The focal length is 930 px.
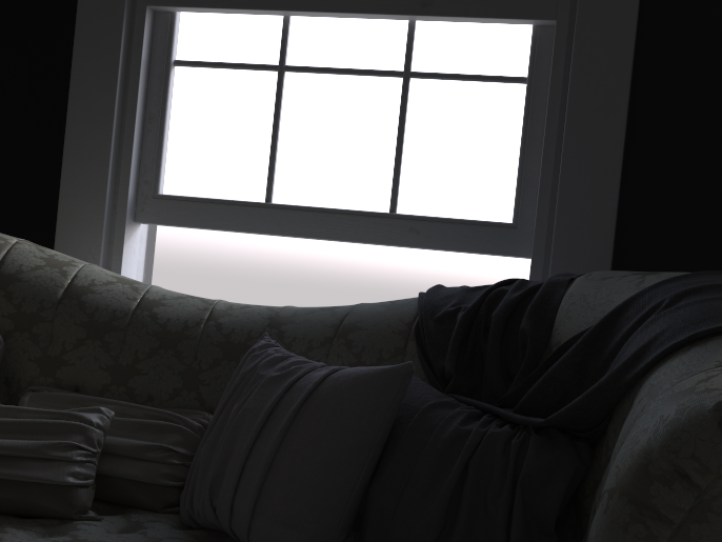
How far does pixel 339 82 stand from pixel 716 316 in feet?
5.91

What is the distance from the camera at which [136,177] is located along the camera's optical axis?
10.6ft

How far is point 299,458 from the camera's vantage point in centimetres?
194

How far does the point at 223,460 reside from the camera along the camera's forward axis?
205 centimetres

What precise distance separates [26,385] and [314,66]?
1.35 metres

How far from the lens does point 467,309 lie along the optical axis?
2.23m

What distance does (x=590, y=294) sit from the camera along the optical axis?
2.05m

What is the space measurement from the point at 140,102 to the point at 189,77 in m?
0.19

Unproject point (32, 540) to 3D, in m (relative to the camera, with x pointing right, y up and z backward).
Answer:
(-0.66, -0.54, -1.91)

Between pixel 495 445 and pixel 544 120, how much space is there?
1341mm

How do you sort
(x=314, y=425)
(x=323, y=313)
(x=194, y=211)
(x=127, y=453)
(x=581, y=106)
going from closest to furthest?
(x=314, y=425), (x=127, y=453), (x=323, y=313), (x=581, y=106), (x=194, y=211)

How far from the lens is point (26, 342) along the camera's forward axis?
101 inches

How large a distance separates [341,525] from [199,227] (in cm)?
150

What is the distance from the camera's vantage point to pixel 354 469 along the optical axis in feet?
6.38

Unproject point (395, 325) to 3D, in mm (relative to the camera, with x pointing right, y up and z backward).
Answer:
(87, -139, -2363)

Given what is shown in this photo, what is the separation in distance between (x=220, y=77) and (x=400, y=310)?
1241 mm

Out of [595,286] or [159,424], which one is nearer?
[595,286]

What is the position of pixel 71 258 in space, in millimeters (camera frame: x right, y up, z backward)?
(-845, 35, -2799)

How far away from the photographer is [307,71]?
10.2ft

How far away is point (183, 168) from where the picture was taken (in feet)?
10.6

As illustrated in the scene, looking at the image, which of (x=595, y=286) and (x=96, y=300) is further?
(x=96, y=300)

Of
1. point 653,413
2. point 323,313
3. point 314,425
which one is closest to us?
point 653,413

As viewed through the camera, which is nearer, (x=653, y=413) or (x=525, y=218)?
(x=653, y=413)
